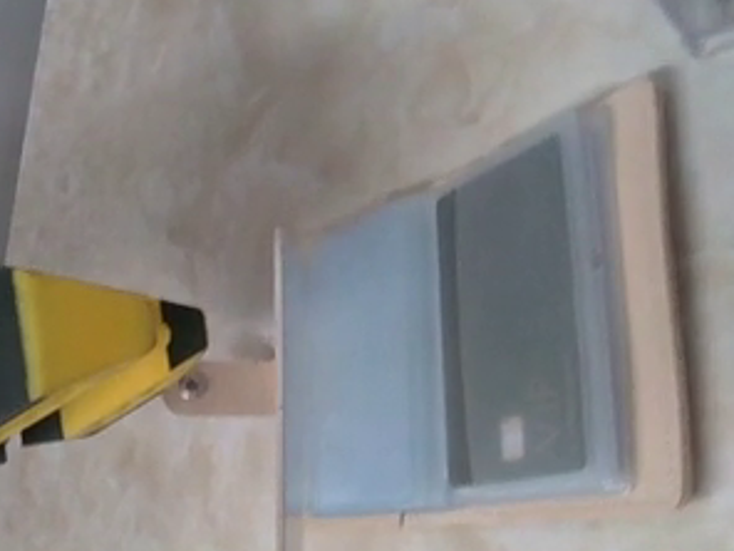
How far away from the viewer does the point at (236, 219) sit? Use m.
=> 0.416 m or so.
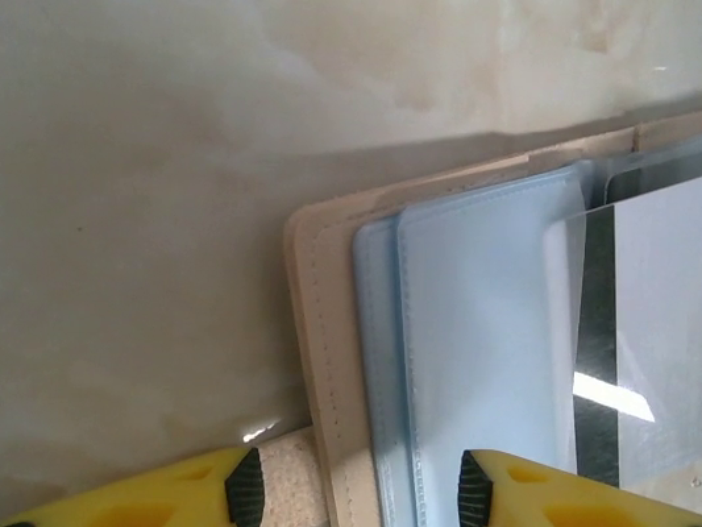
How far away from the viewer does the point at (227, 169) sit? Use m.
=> 0.081 m or so.
